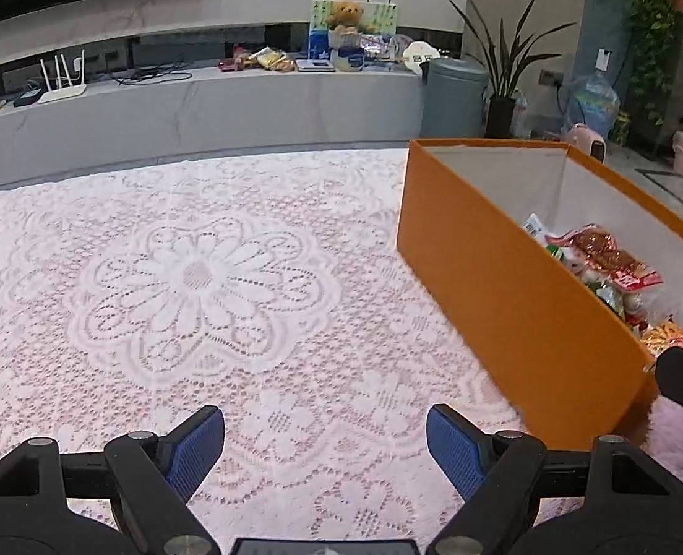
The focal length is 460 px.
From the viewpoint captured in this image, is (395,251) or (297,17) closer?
(395,251)

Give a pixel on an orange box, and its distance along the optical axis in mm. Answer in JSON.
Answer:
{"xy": [510, 311], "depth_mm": 306}

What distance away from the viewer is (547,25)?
199.2 cm

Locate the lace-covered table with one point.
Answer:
[138, 292]

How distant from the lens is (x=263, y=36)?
5.958 ft

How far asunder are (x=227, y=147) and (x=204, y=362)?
1591 millimetres

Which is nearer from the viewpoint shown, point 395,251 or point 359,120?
point 395,251

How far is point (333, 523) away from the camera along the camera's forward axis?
23.8 cm

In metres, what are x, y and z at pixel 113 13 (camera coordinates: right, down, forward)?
(-0.919, -1.102, 1.512)

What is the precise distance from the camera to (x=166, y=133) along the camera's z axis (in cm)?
165.7

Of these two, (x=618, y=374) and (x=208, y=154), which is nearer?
(x=618, y=374)

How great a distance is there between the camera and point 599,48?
2.103 meters

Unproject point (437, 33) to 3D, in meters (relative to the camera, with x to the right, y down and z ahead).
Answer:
(0.454, -1.154, 1.936)

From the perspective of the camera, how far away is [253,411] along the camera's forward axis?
300mm

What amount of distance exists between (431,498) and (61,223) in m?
0.506

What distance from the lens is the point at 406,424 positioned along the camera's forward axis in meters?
0.300

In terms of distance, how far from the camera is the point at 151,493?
72mm

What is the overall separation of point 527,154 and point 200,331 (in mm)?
373

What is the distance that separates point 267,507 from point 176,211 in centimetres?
37.9
